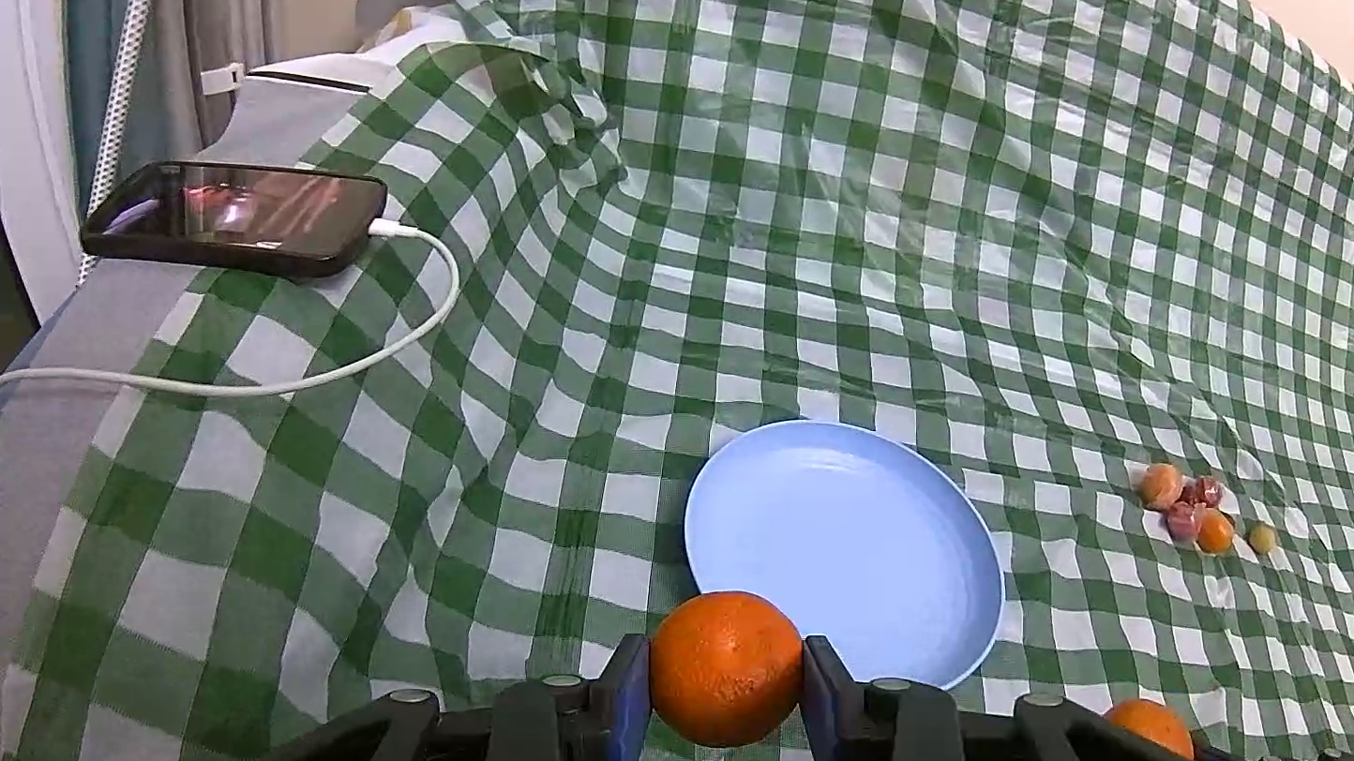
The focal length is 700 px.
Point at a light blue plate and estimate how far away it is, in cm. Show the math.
Position in the image: (831, 522)
Edges: (707, 463), (996, 629)
Span in pixels = sqrt((996 - 707)**2 + (629 - 463)**2) = 333 px
Real span ~ 20.2 cm
Distance from the camera = focal length * real span / span in pixels = 700 * 20.2 / 333 = 42.5 cm
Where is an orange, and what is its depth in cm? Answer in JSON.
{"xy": [727, 653], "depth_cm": 13.5}
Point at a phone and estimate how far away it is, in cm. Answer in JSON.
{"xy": [252, 217], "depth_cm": 25.4}
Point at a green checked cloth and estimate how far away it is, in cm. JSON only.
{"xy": [914, 155], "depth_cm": 60.2}
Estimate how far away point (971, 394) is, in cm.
55.3
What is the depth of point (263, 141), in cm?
31.7
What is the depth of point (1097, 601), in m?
0.441
